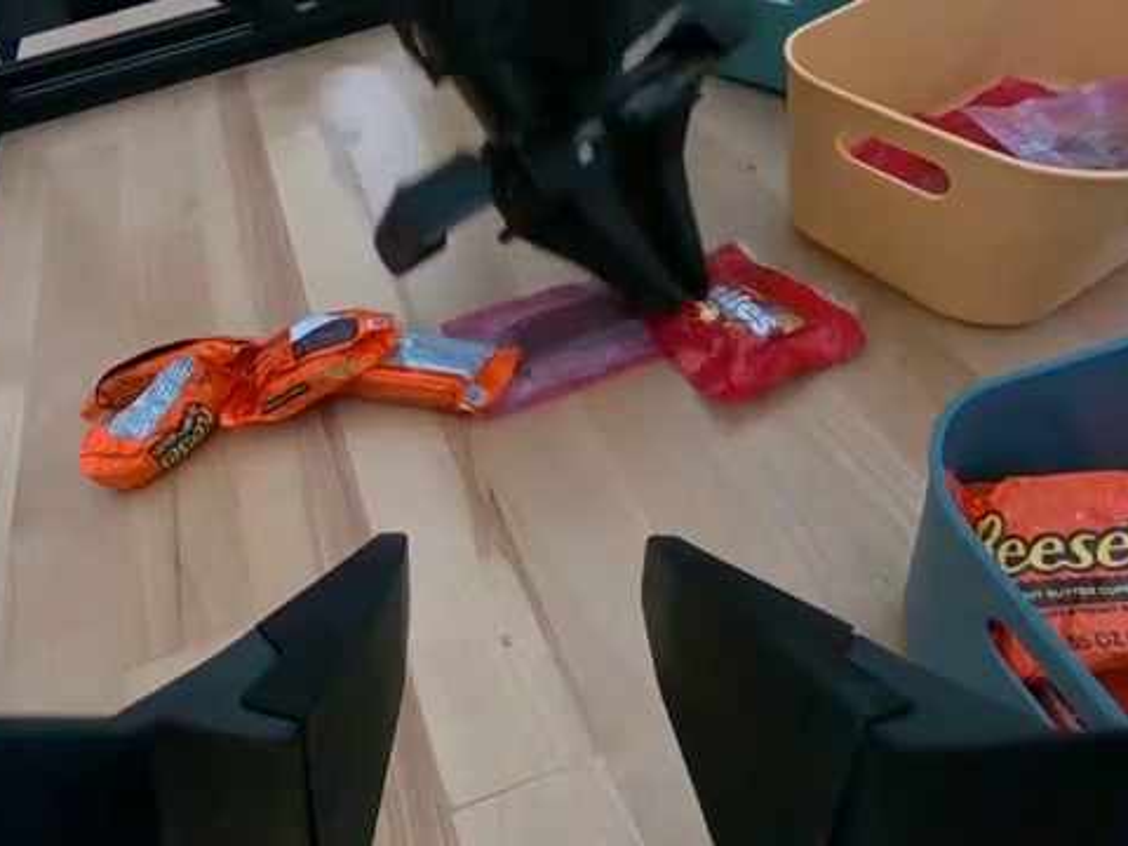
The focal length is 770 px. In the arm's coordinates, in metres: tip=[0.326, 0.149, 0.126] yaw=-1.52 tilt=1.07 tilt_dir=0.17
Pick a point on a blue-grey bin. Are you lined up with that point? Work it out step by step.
Blue-grey bin: pixel (1100, 410)
Where the gripper would land, going straight down: (602, 806)
Offset right in the picture ≈ 0.146 m
Offset up in the picture ≈ 0.080 m
Picture right, in the arm's axes = (cos(yaw), sin(yaw)) = (cos(-1.52), sin(-1.52)) = (0.051, -0.999)
Picture up, in the arm's axes = (-sin(yaw), cos(yaw)) = (0.999, 0.051)
Move = offset right · picture right + offset up · picture up = 0.146 · (0.051, -0.999) + 0.080 · (0.999, 0.051) = (0.087, -0.142) m
Goal = tip + move = (0.326, 0.149) + (0.087, -0.142) = (0.413, 0.007) m
Distance to move = √(0.087² + (-0.142)²) = 0.167 m
Lined up (within 0.02 m)? 0.167 ≥ 0.02, so no
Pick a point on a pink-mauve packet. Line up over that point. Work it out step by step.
Pink-mauve packet: pixel (583, 339)
Where the gripper would land, going straight down: (602, 806)
Offset right in the picture ≈ 0.014 m (measured in the arm's xy plane; from this camera angle, the point appears left of the landing spot)
Offset up in the picture ≈ 0.184 m
Picture right, in the arm's axes = (cos(yaw), sin(yaw)) = (cos(-1.52), sin(-1.52)) = (0.051, -0.999)
Picture up, in the arm's axes = (-sin(yaw), cos(yaw)) = (0.999, 0.051)
Move = offset right · picture right + offset up · picture up = 0.014 · (0.051, -0.999) + 0.184 · (0.999, 0.051) = (0.185, -0.005) m
Goal = tip + move = (0.326, 0.149) + (0.185, -0.005) = (0.511, 0.144) m
Distance to move = √(0.185² + (-0.005)²) = 0.185 m
Lined up before moving (within 0.02 m)? 0.185 ≥ 0.02, so no
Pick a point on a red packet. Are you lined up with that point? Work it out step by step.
Red packet: pixel (767, 332)
Where the gripper would land, going straight down: (602, 806)
Offset right in the picture ≈ 0.085 m
Offset up in the picture ≈ 0.166 m
Picture right, in the arm's axes = (cos(yaw), sin(yaw)) = (cos(-1.52), sin(-1.52)) = (0.051, -0.999)
Picture up, in the arm's axes = (-sin(yaw), cos(yaw)) = (0.999, 0.051)
Move = offset right · picture right + offset up · picture up = 0.085 · (0.051, -0.999) + 0.166 · (0.999, 0.051) = (0.170, -0.076) m
Goal = tip + move = (0.326, 0.149) + (0.170, -0.076) = (0.496, 0.073) m
Distance to move = √(0.170² + (-0.076)²) = 0.186 m
Lined up (within 0.02 m)? 0.186 ≥ 0.02, so no
